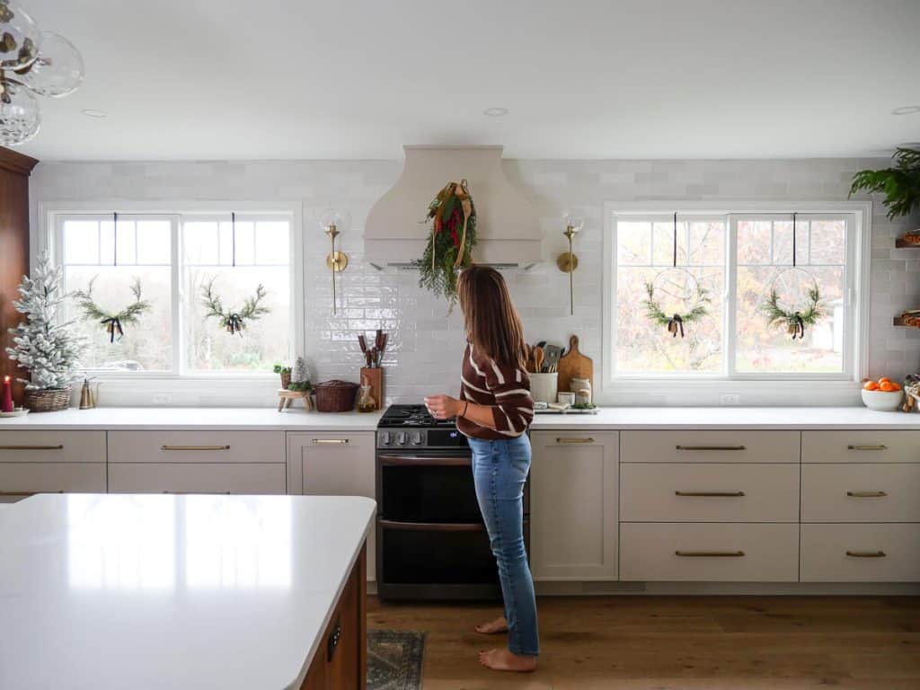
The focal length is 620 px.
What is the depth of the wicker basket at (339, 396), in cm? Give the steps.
Endpoints: (313, 393), (358, 393)
Physical size ≈ 25.9 cm
Apparent size = 358 − 313 = 45 px
Distance = focal length × physical size ÷ apparent size = 620 × 25.9 ÷ 45 = 356.8 cm
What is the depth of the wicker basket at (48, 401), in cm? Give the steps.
Endpoints: (25, 400), (70, 399)
Physical size ≈ 26.2 cm
Apparent size = √((70 − 25)² + (400 − 399)²) = 45 px
Distance = focal length × physical size ÷ apparent size = 620 × 26.2 ÷ 45 = 361.0 cm
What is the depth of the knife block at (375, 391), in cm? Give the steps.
Endpoints: (377, 366), (377, 409)
Physical size ≈ 25.6 cm
Apparent size = 409 − 366 = 43 px
Distance = focal length × physical size ÷ apparent size = 620 × 25.6 ÷ 43 = 369.1 cm
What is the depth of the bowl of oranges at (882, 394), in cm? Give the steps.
Endpoints: (860, 394), (903, 394)
Physical size ≈ 24.9 cm
Apparent size = 903 − 860 = 43 px
Distance = focal length × physical size ÷ apparent size = 620 × 24.9 ÷ 43 = 359.0 cm
